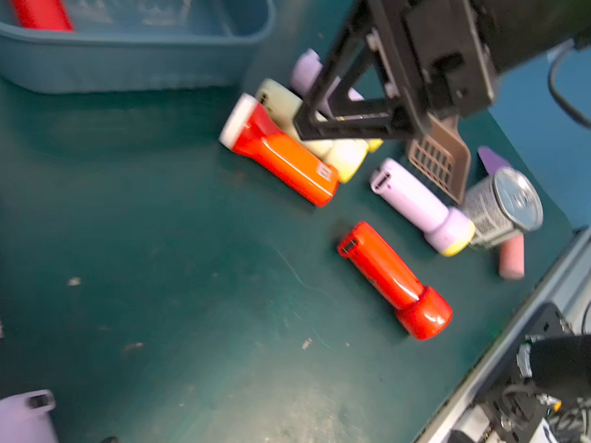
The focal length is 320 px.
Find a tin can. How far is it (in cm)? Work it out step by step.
Pixel: (502, 205)
Edge pixels: (487, 177), (512, 237)
Apparent size = sqrt((512 - 487)^2 + (237 - 177)^2) = 65 px
Actual size: about 6.7 cm
Distance from the camera = focal length * actual size / apparent size = 320 * 6.7 / 65 = 33.0 cm
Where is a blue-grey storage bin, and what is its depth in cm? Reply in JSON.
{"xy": [171, 13], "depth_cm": 32.3}
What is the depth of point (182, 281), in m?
0.253
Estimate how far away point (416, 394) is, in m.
0.306
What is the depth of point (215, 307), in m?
0.258
